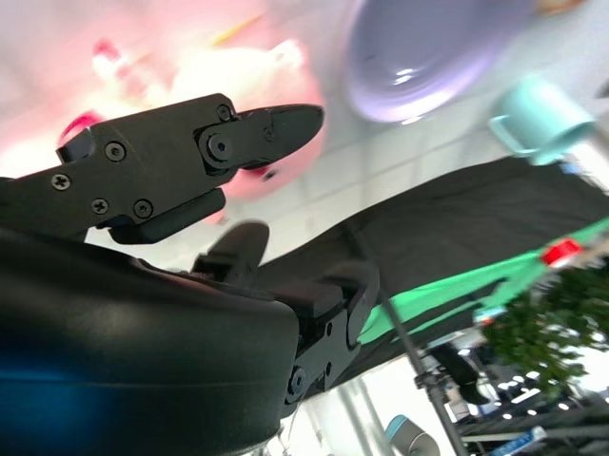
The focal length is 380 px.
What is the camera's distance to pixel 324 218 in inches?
22.24

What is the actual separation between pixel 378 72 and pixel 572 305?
3.759 meters

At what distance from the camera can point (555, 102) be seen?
446mm

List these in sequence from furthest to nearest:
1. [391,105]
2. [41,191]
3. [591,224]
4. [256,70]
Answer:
1. [591,224]
2. [391,105]
3. [256,70]
4. [41,191]

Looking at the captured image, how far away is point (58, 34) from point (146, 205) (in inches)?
9.21

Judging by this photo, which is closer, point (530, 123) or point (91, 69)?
point (91, 69)

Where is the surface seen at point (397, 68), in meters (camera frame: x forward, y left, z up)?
(0.376, -0.091, 0.163)

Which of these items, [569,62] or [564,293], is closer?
[569,62]

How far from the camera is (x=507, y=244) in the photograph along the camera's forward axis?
91.5 cm

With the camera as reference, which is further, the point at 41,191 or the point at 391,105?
the point at 391,105

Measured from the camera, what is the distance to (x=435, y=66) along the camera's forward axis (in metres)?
0.393

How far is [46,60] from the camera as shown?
24.2cm

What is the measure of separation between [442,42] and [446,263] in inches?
23.85

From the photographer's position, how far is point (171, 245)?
18.10 inches

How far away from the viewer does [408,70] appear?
38.5cm

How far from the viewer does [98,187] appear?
0.067 metres

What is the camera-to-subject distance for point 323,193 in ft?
1.671

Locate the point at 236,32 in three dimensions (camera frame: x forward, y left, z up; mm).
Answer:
(280, 53, 149)

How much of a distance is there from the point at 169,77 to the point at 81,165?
25.5cm

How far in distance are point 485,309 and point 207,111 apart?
1485mm

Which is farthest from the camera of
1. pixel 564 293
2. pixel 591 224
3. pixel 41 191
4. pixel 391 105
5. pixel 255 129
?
pixel 564 293

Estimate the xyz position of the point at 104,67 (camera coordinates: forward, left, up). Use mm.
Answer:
(261, 143, 115)

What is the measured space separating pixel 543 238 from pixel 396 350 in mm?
511
